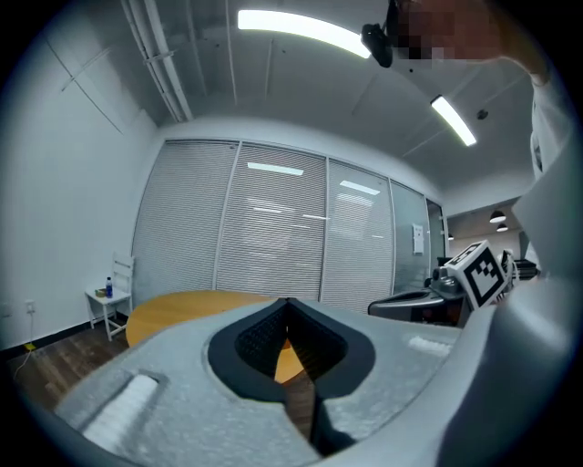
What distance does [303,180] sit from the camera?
61.39 inches

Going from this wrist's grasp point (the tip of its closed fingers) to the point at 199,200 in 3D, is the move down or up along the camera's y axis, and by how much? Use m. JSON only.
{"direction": "up", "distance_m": 0.389}

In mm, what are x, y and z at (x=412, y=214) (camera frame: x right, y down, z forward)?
(2092, -291, 1912)

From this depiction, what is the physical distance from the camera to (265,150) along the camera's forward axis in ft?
4.982

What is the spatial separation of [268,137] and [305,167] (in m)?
0.639

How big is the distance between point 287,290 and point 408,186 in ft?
8.696

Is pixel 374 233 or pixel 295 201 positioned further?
pixel 374 233

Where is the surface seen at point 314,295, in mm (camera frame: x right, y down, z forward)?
(259, 701, 1403)

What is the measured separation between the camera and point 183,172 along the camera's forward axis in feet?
4.225

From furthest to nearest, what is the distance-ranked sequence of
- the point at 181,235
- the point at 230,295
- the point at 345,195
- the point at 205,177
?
the point at 345,195
the point at 205,177
the point at 181,235
the point at 230,295

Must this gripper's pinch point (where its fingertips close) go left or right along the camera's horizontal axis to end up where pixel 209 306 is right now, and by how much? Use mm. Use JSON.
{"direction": "left", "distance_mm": 521}

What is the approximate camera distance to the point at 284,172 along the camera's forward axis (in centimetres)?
152.3

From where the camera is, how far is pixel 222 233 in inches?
50.90

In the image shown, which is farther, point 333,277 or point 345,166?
point 345,166

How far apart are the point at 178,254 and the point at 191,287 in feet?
1.224

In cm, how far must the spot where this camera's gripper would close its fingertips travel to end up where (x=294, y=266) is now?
132.9

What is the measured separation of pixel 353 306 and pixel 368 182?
5.525 feet

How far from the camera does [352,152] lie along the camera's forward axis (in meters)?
1.804

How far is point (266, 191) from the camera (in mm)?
1448

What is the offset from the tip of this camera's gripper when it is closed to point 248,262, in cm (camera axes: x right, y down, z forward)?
(-43.1, 25.1, 120.2)

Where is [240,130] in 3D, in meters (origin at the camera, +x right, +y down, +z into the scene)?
(-0.662, -1.314, 1.496)

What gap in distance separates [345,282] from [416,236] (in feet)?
5.353

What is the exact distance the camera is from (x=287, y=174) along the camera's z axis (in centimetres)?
152.6

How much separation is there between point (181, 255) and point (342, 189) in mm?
1995

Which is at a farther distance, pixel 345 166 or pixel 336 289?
pixel 345 166

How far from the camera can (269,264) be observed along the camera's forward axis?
4.436 ft

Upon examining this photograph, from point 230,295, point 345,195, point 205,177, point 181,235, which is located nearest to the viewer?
point 230,295
